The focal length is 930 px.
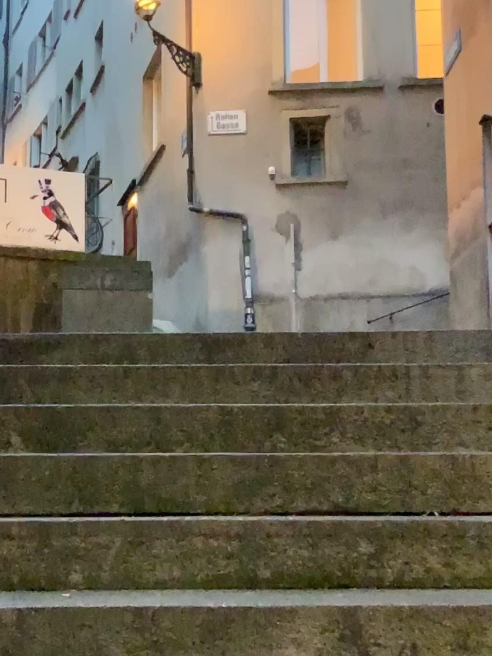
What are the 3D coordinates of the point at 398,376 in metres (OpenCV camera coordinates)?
(0.52, 0.17, 3.21)

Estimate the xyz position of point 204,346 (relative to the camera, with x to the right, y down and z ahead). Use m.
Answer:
(-0.16, 0.07, 3.66)

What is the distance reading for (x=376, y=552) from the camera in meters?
2.12

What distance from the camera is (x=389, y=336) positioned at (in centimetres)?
343

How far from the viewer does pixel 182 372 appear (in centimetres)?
334

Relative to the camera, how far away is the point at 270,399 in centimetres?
307

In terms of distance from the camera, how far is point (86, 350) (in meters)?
3.57

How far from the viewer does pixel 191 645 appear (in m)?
1.78

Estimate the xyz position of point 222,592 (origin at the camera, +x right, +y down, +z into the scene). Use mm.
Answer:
(-50, 558, 1936)

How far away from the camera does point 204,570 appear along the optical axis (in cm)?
204

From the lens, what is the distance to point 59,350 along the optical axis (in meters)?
3.55

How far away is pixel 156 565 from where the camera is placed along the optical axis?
2.06 m
